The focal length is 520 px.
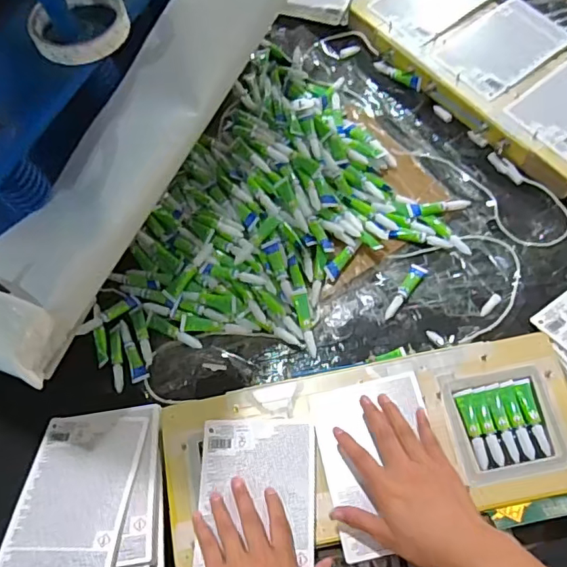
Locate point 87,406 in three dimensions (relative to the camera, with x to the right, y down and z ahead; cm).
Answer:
(-22.0, 14.3, 58.2)

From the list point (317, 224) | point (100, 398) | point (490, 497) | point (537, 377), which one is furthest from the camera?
point (317, 224)

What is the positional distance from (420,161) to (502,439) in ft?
1.274

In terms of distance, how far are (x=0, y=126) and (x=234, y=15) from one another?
0.922 feet

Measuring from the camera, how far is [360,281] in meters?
0.638

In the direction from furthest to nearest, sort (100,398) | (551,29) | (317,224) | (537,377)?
1. (551,29)
2. (317,224)
3. (100,398)
4. (537,377)

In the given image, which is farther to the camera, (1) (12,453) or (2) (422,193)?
(2) (422,193)

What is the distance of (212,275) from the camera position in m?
0.640

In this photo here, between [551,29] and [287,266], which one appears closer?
[287,266]

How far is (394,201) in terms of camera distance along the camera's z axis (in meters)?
0.679

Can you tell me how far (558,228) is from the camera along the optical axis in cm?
65.8

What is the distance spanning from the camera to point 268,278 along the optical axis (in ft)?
2.069

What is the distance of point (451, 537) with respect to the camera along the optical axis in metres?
0.384

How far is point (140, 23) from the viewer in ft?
1.902

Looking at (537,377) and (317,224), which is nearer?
(537,377)

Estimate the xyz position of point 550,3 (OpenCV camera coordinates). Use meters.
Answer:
(0.415, -0.423, 0.853)

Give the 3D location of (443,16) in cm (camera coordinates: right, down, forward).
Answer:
(23.6, -38.1, 80.9)

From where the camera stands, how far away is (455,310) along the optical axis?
620 mm

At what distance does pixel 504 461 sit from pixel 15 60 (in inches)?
24.11

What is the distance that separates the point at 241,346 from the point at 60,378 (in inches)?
8.37

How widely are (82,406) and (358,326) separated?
1.085ft

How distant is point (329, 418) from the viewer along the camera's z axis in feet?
1.703

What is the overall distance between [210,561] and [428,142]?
59.9 centimetres
